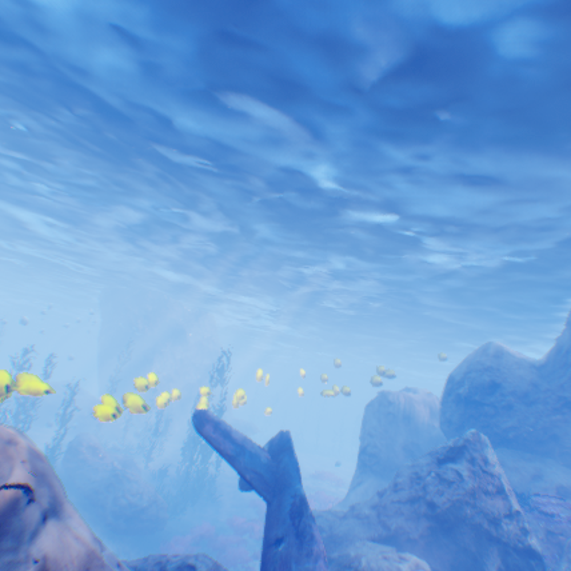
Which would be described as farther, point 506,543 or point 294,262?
point 294,262

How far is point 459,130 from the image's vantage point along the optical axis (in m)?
11.2

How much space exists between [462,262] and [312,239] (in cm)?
713

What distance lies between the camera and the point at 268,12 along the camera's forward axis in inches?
362

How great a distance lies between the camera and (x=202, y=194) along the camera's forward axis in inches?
723

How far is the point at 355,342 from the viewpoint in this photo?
45.5 m

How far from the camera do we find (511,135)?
10.9m

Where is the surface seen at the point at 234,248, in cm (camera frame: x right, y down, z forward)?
(-276, -202, 2423)

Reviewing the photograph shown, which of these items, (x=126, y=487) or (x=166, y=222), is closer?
(x=126, y=487)

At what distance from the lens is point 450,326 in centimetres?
3115

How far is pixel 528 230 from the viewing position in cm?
1533

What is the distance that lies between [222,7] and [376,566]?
37.9 feet

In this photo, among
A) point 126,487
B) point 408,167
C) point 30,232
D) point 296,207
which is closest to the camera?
point 408,167

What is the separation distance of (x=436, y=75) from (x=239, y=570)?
1959 cm

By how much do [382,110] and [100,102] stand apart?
8588 millimetres

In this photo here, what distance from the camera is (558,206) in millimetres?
13465

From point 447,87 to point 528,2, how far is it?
2455 millimetres

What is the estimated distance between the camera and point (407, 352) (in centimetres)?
4578

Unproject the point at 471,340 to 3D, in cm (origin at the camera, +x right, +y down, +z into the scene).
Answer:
(1563, 465, 3436)

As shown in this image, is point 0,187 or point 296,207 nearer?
point 296,207

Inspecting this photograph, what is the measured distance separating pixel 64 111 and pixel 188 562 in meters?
13.7

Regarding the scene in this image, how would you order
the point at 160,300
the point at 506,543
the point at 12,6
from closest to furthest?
the point at 506,543
the point at 12,6
the point at 160,300

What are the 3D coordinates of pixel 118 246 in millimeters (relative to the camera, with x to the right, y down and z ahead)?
(-10537, -2474, 28320)
